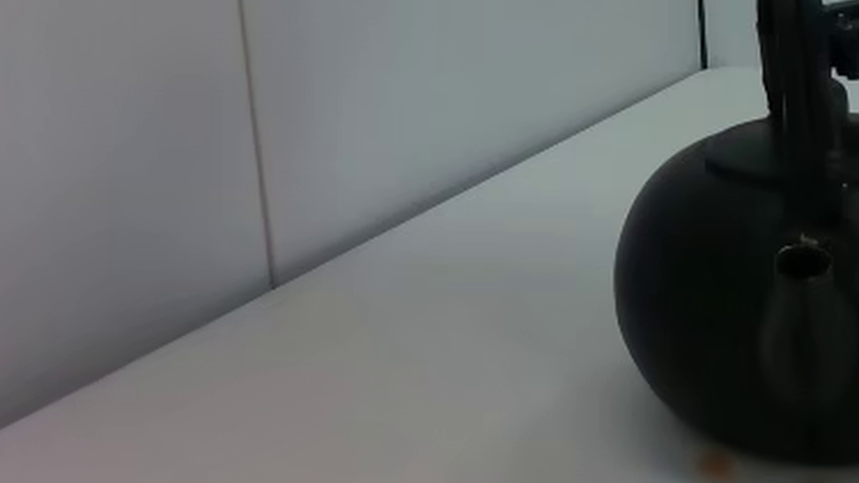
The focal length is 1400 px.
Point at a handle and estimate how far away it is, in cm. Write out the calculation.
Location: (788, 21)
Edges: (764, 59), (827, 48)
Span in pixels = √((827 − 764)² + (59 − 48)²) = 64 px
Real span ≈ 1.9 cm
Depth = focal length × real span / span in pixels = 1400 × 1.9 / 64 = 41.6 cm
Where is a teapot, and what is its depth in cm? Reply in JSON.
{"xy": [832, 286], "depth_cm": 39.8}
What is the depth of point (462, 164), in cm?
73.1
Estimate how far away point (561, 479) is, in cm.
42.9
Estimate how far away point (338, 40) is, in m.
0.643
